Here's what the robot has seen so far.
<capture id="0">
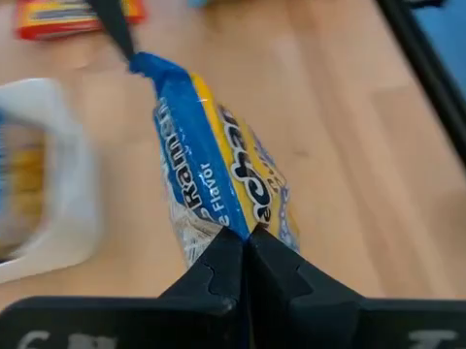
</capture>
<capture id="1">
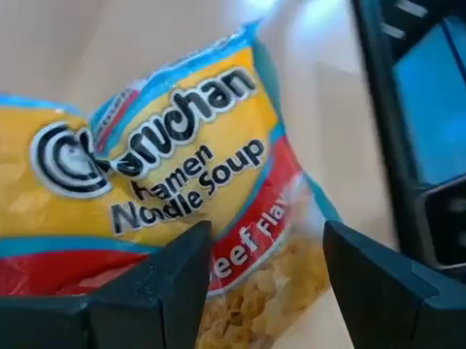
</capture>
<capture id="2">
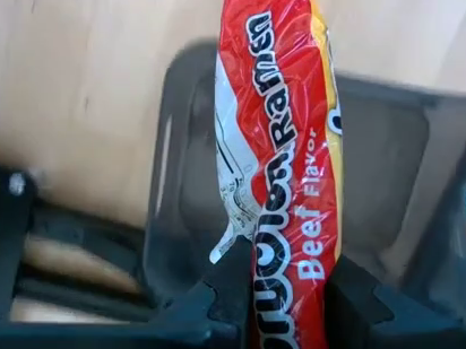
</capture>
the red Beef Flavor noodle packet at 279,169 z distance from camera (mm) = 82
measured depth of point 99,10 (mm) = 235
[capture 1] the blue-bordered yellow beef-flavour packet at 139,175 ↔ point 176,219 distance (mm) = 19
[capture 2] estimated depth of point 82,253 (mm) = 276
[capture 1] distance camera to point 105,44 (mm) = 174
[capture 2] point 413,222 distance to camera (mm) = 287
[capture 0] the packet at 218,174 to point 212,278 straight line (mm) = 42
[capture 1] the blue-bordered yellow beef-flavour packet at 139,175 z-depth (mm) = 105
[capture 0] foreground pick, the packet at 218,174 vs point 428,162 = packet at 218,174
